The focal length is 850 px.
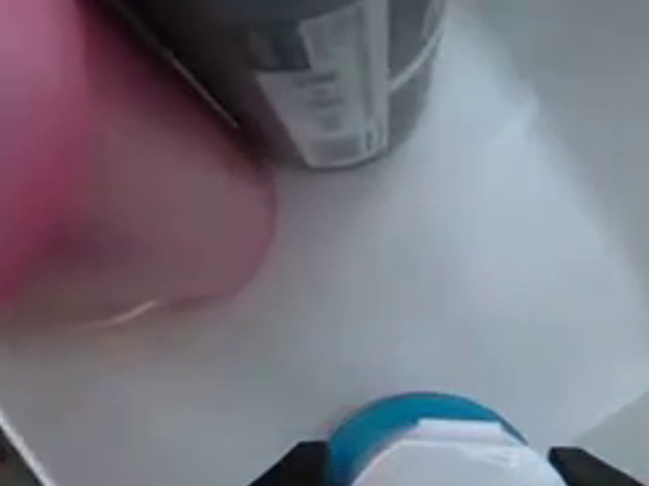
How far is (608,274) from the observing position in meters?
0.208

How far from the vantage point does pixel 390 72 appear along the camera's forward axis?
13.0 cm

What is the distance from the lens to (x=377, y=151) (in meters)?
0.196

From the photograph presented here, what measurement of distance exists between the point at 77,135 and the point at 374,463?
1.73 inches

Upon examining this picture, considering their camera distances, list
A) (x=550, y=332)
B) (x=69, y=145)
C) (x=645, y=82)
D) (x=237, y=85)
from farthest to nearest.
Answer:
(x=550, y=332) > (x=645, y=82) > (x=237, y=85) > (x=69, y=145)

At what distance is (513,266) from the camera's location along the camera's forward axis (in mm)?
210

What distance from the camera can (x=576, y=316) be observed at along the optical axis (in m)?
0.208

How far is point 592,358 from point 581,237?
0.030 m

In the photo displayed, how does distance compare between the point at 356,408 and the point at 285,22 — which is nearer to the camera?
the point at 285,22

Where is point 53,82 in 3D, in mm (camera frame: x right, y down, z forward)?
(-24, -14, 79)

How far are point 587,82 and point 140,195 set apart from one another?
0.133 m

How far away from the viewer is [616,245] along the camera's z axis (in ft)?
0.683

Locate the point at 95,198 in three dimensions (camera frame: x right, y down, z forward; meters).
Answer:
(-0.023, -0.004, 0.089)

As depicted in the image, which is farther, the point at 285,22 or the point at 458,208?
the point at 458,208

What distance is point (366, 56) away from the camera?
0.369ft

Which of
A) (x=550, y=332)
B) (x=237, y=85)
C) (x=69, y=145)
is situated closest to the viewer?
(x=69, y=145)

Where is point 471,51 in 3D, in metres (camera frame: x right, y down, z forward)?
(0.036, -0.046, 0.213)

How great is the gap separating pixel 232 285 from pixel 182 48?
0.323 ft

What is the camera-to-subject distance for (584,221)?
0.209 m

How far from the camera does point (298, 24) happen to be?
0.091m

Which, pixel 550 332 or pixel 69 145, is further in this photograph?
pixel 550 332

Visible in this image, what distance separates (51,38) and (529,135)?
15.2cm
